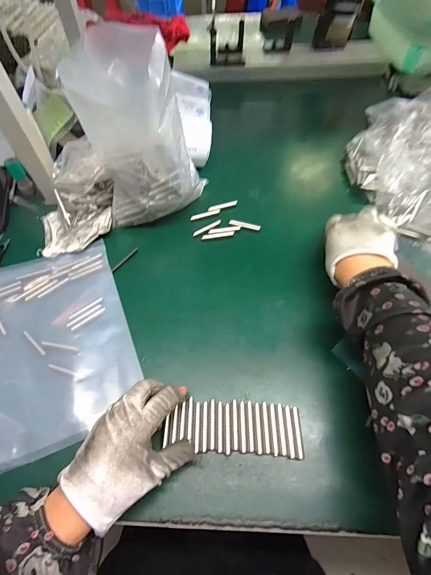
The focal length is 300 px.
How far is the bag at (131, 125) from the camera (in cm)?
40.1
